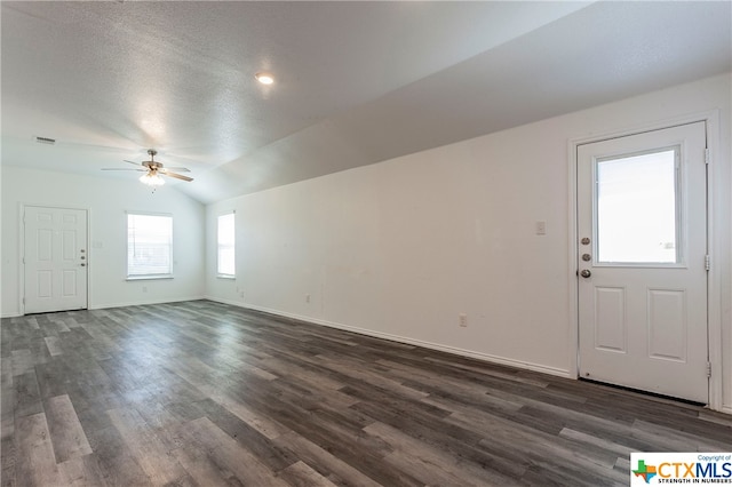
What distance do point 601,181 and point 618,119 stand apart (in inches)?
20.3

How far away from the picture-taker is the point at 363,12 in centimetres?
216

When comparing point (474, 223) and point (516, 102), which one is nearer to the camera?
point (516, 102)

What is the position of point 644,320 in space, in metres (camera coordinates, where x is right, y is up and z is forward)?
(2.26, -0.63, 2.75)

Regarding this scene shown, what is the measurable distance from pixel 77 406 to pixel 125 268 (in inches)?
224

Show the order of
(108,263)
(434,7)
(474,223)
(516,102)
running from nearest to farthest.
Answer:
1. (434,7)
2. (516,102)
3. (474,223)
4. (108,263)

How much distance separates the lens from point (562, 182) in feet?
10.2

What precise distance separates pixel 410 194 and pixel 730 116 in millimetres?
2789

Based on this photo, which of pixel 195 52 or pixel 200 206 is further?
pixel 200 206

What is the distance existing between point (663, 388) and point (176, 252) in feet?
29.0

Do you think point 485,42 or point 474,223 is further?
point 474,223

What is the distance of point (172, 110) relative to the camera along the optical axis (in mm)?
3656

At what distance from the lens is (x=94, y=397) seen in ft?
8.93

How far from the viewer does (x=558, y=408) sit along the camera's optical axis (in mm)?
2471

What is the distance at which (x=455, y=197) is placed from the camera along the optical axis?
12.6 feet

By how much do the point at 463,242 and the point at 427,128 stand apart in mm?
1324

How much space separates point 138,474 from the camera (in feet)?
5.75

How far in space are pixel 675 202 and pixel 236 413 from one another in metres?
3.67

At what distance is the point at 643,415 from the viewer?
236 centimetres

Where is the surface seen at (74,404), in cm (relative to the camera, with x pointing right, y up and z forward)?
(-224, -124, 260)

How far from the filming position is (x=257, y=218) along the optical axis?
685 cm

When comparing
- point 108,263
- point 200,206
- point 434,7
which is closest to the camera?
point 434,7

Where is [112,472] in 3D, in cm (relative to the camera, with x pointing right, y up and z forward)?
(-133, -120, 177)
